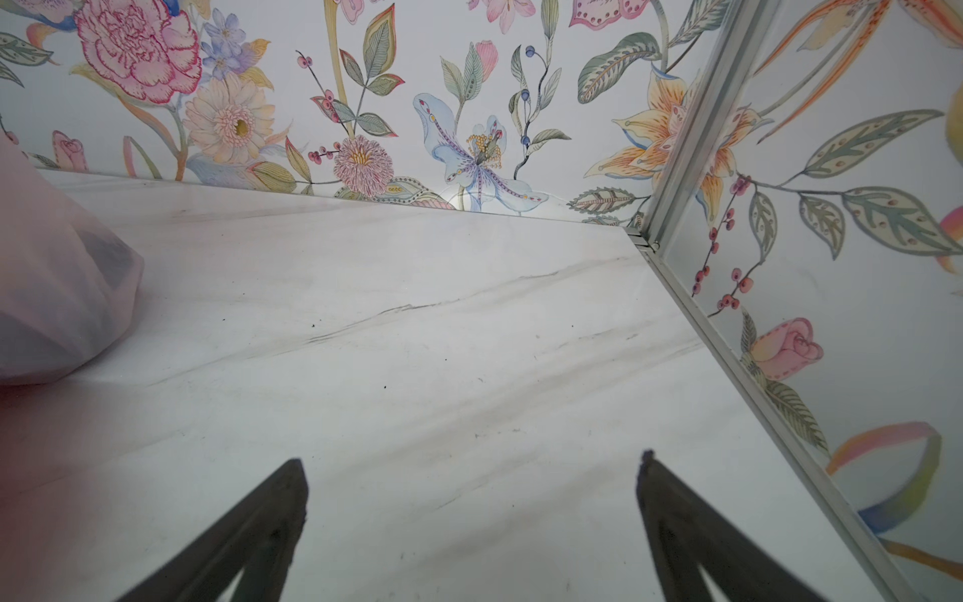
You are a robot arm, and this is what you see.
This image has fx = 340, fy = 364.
remaining stroke from fingertips to the pink bag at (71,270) (millimeters) ... 139
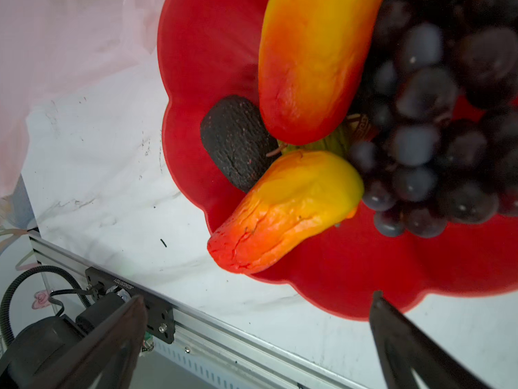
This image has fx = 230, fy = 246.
remaining stroke from fingertips to the orange mango at (308,192) (millimeters) ... 34
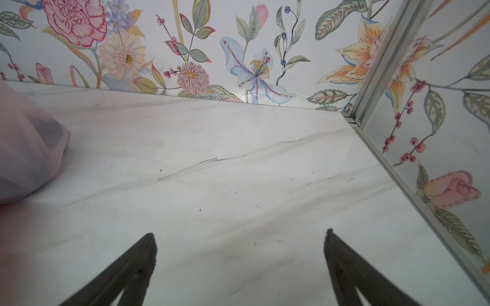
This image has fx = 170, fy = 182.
remaining stroke from fingertips to the pink bag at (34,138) (millimeters) ... 136
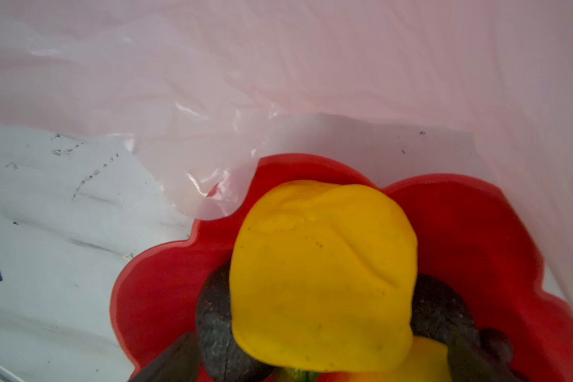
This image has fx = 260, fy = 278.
remaining stroke from fingertips to the avocado at (232,368) (millimeters) ... 22
